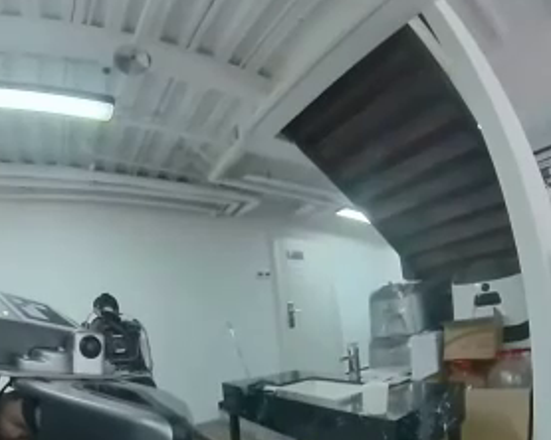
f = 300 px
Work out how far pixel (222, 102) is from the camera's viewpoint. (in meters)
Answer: Estimated at 2.358 meters.
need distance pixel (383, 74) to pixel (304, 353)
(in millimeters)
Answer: 3049 millimeters or so.
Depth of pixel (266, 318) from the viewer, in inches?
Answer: Close to 132.1 inches.
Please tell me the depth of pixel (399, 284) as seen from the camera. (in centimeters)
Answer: Pixel (399, 284) sits about 222.7 centimeters away.
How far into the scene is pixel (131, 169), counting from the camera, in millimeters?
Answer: The depth is 2887 millimeters.
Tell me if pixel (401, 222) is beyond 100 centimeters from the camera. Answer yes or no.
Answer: Yes.
